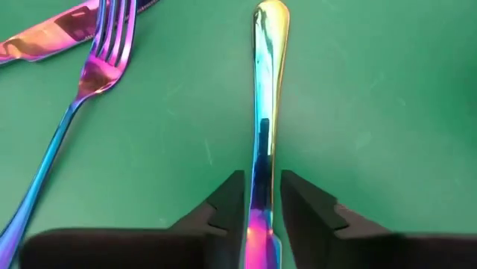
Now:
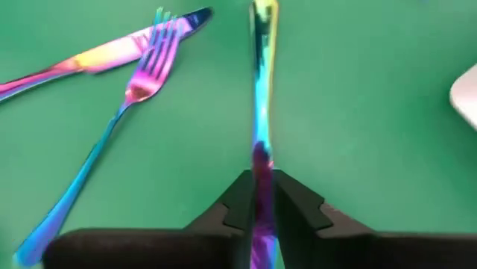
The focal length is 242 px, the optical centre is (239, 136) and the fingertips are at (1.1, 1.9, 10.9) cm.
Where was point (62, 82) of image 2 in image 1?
[3, 72]
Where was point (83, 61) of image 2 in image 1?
[19, 46]
